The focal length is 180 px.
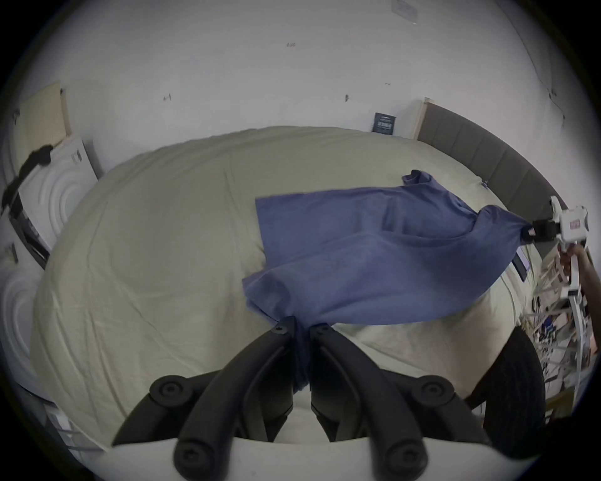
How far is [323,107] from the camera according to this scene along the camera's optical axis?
32.20 inches

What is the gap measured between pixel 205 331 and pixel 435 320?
1.102 ft

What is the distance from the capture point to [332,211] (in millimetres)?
326

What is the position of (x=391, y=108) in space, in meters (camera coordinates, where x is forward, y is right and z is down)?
(0.860, 0.600, -0.881)

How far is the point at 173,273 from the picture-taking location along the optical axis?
238 mm

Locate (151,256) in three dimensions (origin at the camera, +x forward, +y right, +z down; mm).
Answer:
(252, -273, 28)

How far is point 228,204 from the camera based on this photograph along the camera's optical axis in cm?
34.5

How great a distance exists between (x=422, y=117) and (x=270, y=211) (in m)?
1.325

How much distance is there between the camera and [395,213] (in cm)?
30.6

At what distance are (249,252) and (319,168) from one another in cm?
32.1

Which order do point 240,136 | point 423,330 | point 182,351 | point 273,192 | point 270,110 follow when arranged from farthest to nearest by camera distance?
point 270,110
point 240,136
point 273,192
point 423,330
point 182,351

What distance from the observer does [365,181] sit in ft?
1.441

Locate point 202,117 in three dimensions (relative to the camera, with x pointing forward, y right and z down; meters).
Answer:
(0.691, -0.514, -0.651)

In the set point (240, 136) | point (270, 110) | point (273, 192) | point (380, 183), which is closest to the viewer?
point (273, 192)

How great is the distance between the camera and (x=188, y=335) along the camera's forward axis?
7.20 inches

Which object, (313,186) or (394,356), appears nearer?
(394,356)

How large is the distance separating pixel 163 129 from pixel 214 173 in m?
0.703

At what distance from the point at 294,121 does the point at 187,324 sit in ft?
3.371

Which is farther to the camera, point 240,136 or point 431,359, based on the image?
point 240,136

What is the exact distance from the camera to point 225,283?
0.778ft

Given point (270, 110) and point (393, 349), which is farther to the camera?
point (270, 110)

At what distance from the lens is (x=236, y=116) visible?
74.6cm

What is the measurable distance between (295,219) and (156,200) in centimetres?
37.1
